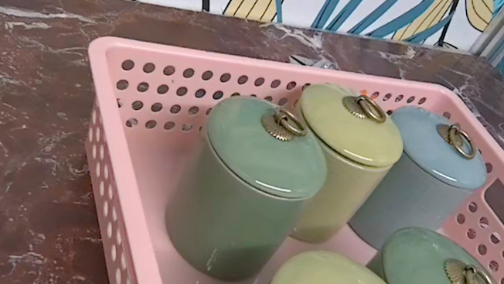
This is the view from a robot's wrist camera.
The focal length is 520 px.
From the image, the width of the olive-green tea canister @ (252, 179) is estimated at 2.8 inches.
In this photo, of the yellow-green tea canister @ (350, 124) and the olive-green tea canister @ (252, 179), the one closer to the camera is the olive-green tea canister.
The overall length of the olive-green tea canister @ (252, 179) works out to 4.3 inches.
